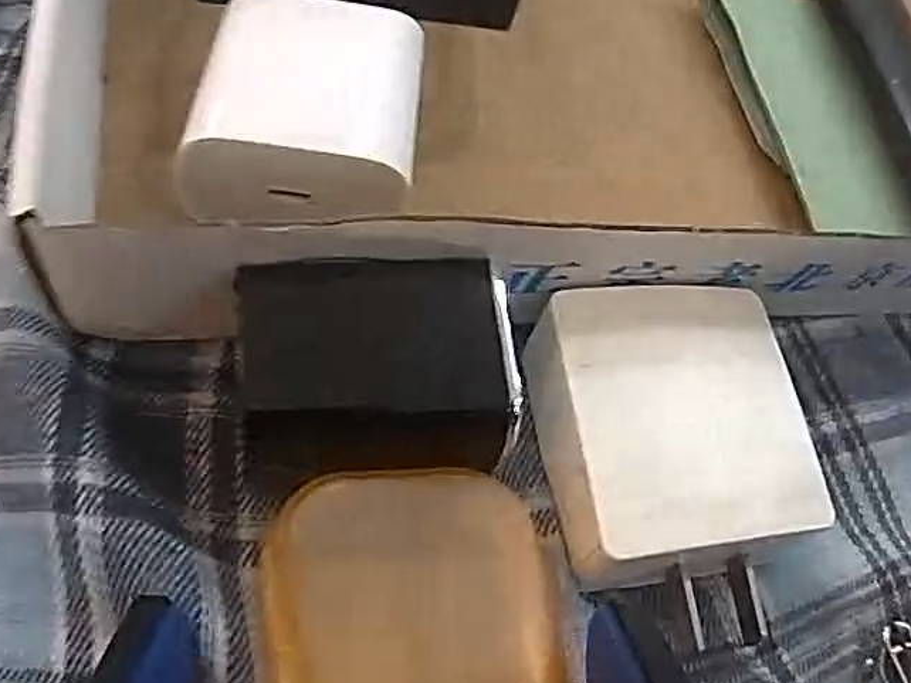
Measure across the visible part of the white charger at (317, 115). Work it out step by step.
Real size ≈ 4.0 cm
Edge pixels: (193, 101), (416, 127)
Size in the image = √((416 − 193)² + (127 − 101)²) = 225 px
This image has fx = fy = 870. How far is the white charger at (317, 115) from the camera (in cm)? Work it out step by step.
Distance from the camera = focal length × real size / size in the image = 870 × 4.0 / 225 = 15.5 cm
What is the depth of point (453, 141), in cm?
18.1
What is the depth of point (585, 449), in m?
0.13
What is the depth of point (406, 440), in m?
0.13
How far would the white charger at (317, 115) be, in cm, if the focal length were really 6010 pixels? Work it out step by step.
Distance from the camera = focal length × real size / size in the image = 6010 × 4.0 / 225 = 106.8 cm
